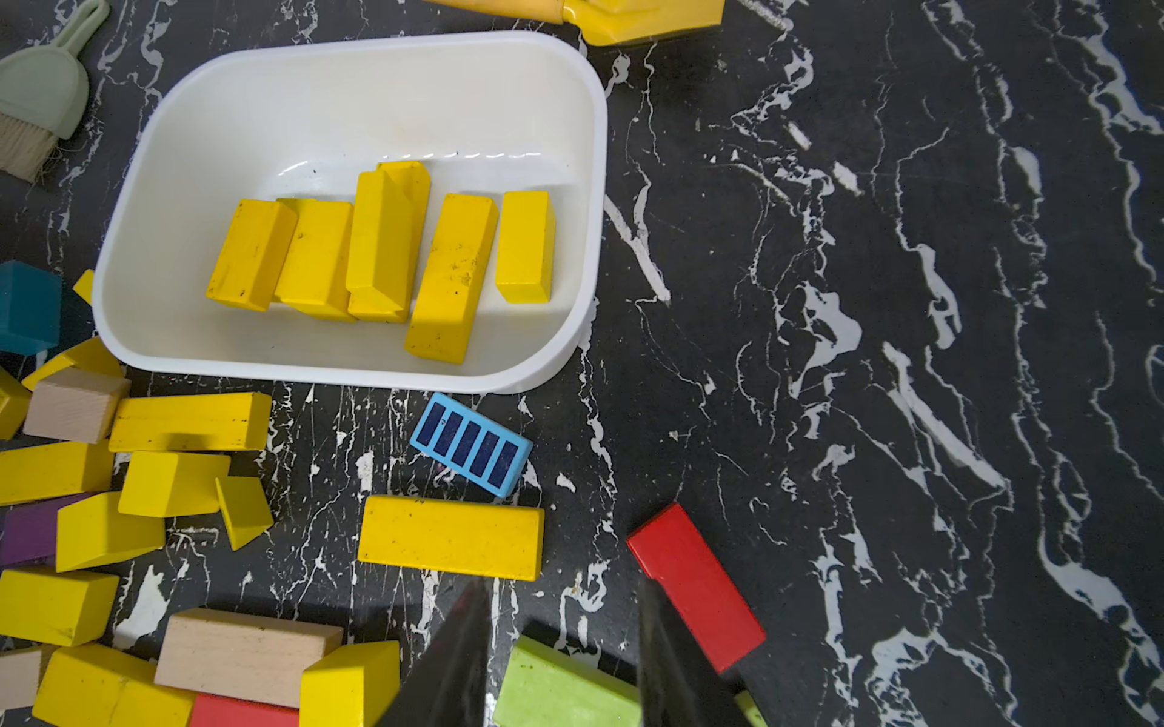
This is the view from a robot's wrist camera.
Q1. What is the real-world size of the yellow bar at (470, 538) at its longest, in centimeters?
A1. 9.1 cm

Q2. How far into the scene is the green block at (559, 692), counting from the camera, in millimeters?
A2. 176 mm

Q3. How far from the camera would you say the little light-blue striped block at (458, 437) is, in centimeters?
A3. 20.8 cm

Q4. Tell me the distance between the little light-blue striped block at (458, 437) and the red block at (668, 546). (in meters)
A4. 0.112 m

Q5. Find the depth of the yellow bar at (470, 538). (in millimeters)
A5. 195 mm

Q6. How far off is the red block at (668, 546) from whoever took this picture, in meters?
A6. 0.182 m

